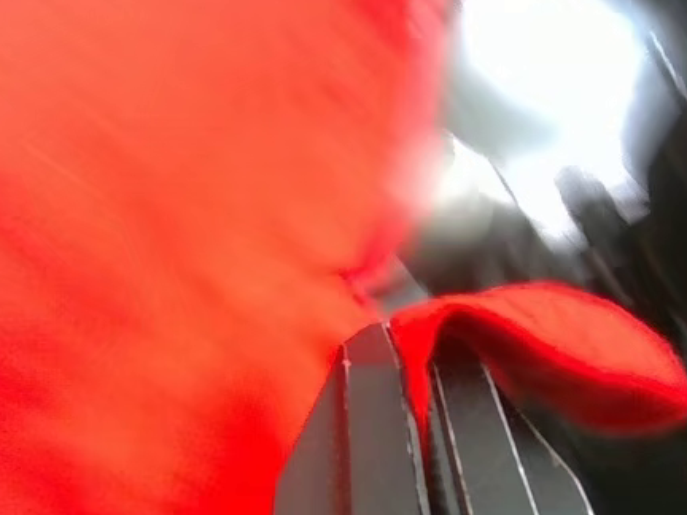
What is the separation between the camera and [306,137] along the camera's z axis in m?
0.199

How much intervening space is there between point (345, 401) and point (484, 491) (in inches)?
0.73

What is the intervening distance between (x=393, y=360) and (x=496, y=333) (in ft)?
0.044

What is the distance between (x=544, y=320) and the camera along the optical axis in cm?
8.0

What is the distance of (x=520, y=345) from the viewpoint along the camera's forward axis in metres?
0.078

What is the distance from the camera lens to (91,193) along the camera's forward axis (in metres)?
0.146

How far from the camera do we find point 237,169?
176mm

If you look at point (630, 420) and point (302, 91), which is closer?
point (630, 420)

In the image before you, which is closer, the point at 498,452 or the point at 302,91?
the point at 498,452

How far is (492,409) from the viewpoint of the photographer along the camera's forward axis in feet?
0.231

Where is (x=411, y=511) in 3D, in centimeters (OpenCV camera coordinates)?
(0.7, 2.4, 5.9)

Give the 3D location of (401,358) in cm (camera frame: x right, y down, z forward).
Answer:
(0.7, 1.2, 7.6)

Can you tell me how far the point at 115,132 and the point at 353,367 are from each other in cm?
11.2

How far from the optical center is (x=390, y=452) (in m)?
0.065

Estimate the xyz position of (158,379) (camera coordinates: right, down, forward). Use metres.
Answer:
(-0.038, 0.025, 0.127)

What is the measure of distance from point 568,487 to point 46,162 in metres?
0.131

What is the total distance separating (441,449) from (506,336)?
0.019 metres

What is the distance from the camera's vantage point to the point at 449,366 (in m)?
0.074

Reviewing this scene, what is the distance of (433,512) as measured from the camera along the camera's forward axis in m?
0.062
